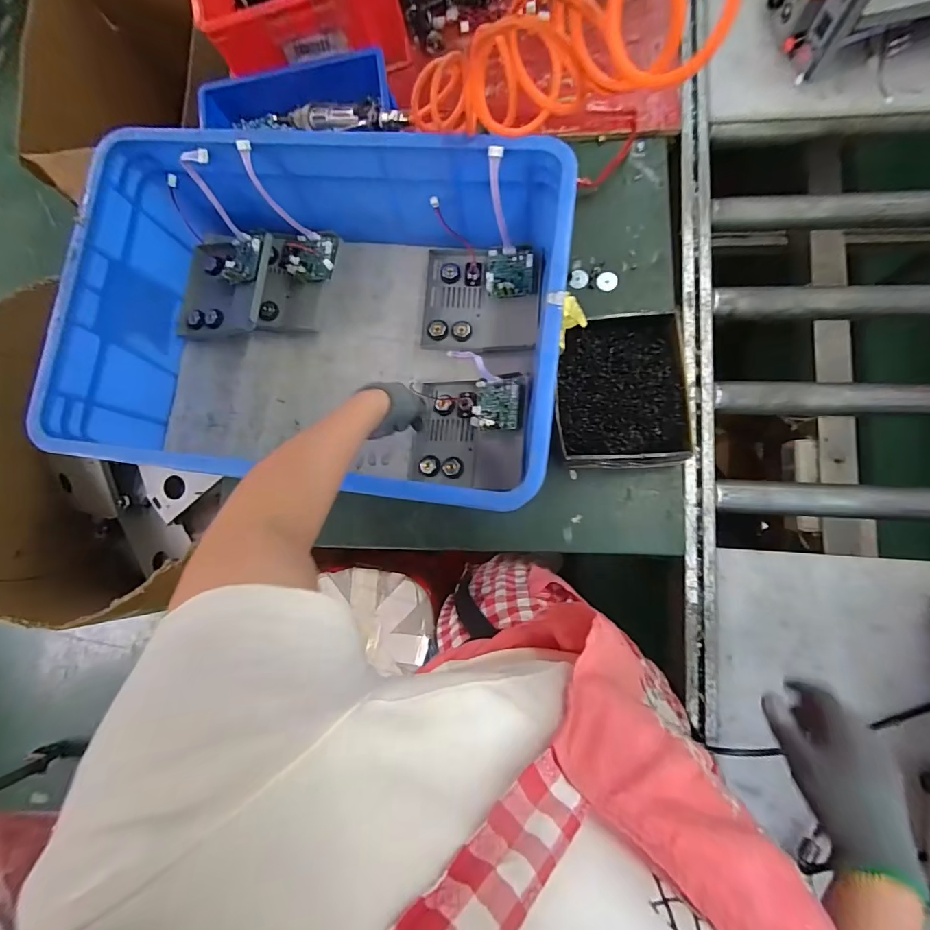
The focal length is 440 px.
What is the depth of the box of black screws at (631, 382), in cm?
62.9
